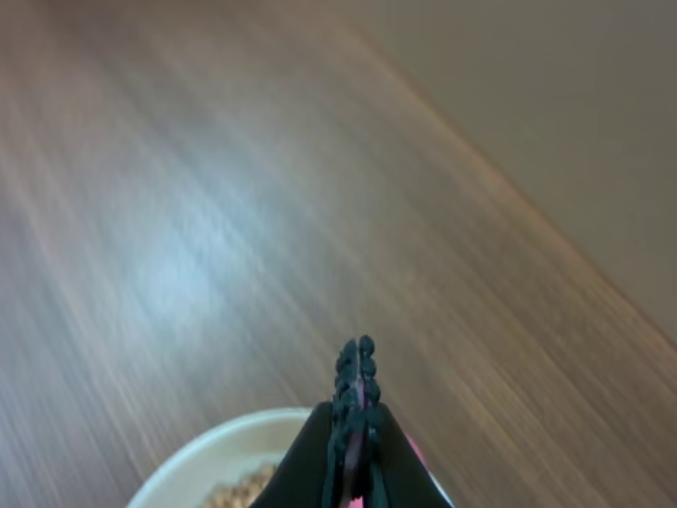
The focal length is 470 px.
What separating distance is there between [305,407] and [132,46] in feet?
1.319

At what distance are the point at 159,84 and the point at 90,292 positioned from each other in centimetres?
22.1

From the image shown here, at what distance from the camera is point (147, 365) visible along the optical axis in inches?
13.24

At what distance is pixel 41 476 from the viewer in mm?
300

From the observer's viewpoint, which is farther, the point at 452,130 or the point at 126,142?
the point at 452,130

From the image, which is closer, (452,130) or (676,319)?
(676,319)

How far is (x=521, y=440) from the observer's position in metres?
0.330

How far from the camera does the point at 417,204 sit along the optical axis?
16.48 inches

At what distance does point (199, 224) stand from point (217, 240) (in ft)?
0.071

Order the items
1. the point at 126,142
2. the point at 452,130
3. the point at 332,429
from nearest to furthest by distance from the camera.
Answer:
1. the point at 332,429
2. the point at 126,142
3. the point at 452,130

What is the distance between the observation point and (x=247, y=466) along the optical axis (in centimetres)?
25.9

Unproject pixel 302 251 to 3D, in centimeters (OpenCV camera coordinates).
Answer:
(-2.9, -0.2, 38.8)

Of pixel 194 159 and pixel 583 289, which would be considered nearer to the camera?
pixel 583 289

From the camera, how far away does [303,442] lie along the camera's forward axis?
0.074 m

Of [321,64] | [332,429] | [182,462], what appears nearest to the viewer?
[332,429]

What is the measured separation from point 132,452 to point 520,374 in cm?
28.1

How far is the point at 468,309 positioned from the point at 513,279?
0.051 metres

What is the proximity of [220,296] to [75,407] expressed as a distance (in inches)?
4.74

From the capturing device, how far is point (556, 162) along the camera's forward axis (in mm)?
383

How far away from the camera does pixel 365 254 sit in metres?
0.391

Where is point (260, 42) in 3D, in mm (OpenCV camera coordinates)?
(-83, -226, 501)

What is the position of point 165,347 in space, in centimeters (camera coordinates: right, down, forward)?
(-12.5, 6.8, 34.3)

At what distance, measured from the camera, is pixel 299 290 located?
0.372 m
